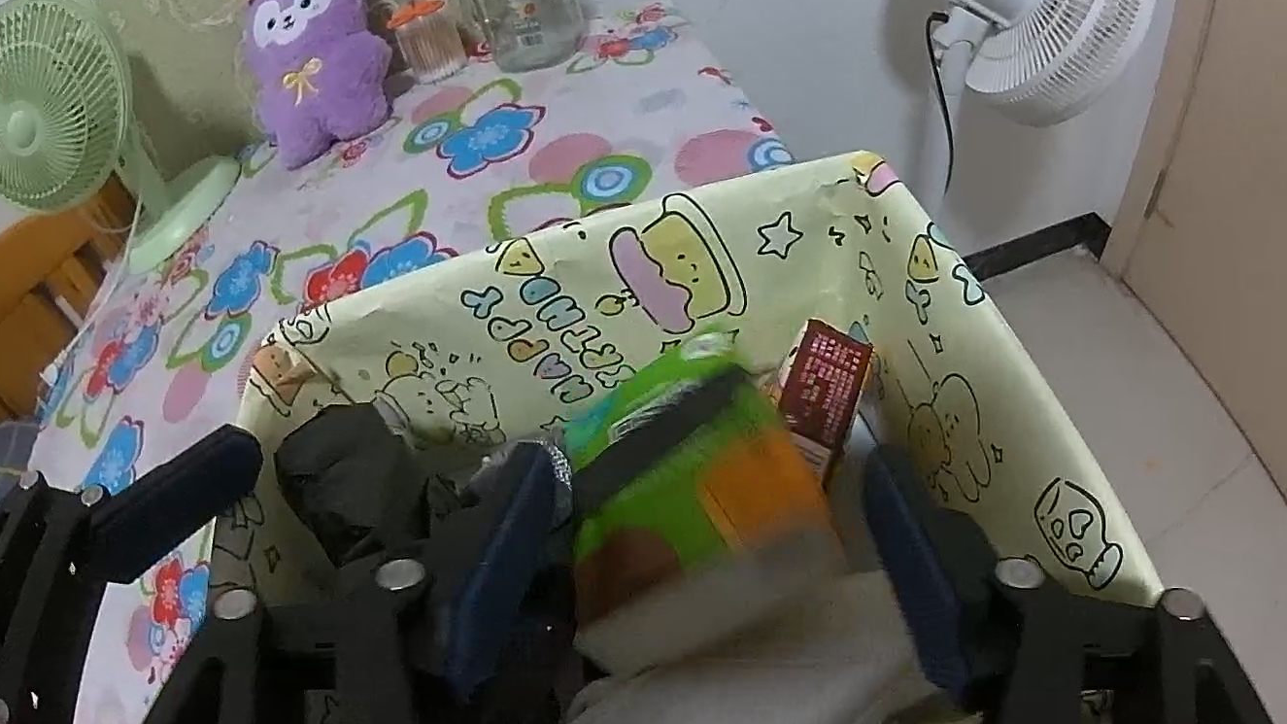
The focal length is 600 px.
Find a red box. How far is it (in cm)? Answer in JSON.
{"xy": [825, 391], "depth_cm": 15.8}
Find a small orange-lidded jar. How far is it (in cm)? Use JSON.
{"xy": [426, 36], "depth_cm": 46.5}
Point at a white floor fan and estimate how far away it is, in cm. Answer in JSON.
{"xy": [1033, 7], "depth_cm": 47.9}
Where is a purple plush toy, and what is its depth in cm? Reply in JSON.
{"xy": [320, 46], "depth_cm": 40.4}
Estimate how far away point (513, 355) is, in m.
0.17
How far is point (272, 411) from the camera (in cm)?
13.6
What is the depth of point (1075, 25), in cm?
42.7
